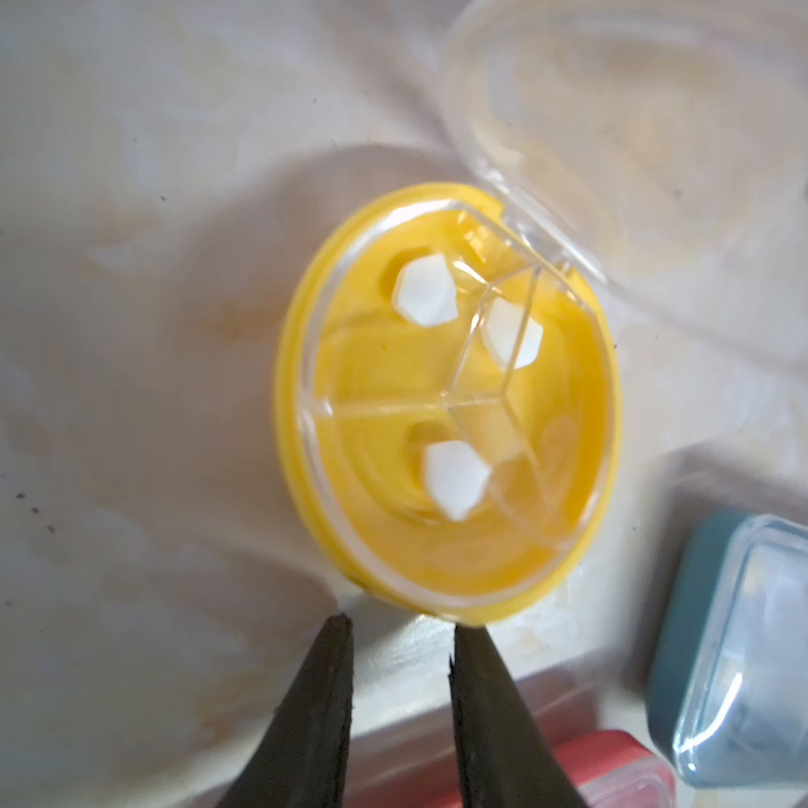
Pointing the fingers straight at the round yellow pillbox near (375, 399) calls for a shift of 0.2 inches to the left and 1.8 inches up.
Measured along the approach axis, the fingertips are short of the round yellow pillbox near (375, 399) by 0.8 inches.
